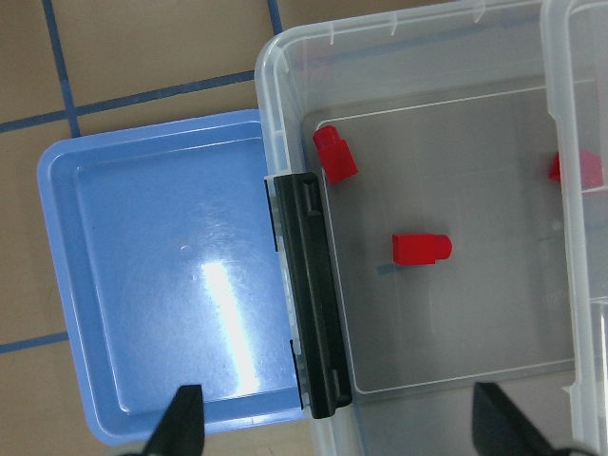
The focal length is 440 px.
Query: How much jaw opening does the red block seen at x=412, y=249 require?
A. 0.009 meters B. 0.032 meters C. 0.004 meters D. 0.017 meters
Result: B. 0.032 meters
